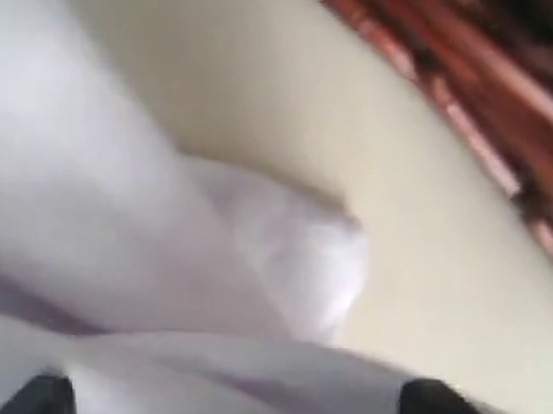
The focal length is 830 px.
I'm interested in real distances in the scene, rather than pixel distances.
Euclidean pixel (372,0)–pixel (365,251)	0.064 m
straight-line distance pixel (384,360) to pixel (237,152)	0.068 m
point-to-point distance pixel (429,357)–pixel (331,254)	0.044 m
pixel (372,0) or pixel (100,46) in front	pixel (100,46)
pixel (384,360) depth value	0.218 m
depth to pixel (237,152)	0.200 m
